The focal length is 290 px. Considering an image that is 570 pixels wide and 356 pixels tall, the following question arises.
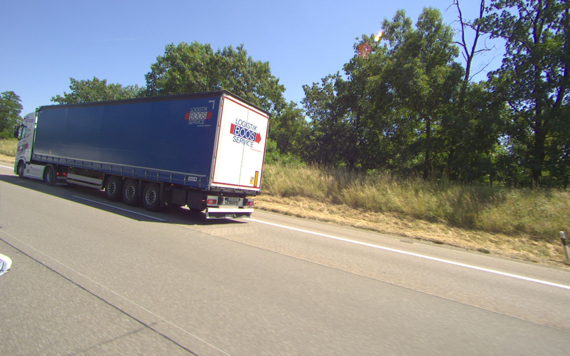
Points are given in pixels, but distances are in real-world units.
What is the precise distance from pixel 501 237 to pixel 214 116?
12157 mm

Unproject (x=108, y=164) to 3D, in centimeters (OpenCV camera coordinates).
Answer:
(-728, -84, 1198)

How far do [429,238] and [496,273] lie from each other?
4651mm

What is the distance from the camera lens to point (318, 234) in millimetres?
10902

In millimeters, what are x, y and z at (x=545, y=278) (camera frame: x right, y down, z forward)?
(6847, 2358, 7740)

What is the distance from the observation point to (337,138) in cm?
2228

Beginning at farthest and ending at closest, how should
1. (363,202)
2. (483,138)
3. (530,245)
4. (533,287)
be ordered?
(483,138)
(363,202)
(530,245)
(533,287)

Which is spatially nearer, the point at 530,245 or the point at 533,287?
the point at 533,287

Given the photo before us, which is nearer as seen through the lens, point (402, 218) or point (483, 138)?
point (402, 218)

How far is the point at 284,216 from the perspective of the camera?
50.0 feet

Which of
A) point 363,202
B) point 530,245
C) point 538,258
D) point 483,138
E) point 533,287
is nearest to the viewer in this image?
point 533,287

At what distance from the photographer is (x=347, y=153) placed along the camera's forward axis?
2257cm

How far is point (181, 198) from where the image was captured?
9696 mm

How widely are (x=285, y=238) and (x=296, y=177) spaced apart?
1076 centimetres

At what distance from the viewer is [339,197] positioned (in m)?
16.5

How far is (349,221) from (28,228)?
1184 centimetres

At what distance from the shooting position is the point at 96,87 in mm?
50454

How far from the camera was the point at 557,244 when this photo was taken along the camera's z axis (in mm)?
11353

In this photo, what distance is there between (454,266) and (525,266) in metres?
3.50

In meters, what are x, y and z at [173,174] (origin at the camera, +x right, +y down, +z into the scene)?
(-3.76, -0.37, 9.76)

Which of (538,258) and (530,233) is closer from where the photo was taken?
(538,258)

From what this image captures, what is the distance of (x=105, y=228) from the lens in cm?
686

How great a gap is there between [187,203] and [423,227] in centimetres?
1030
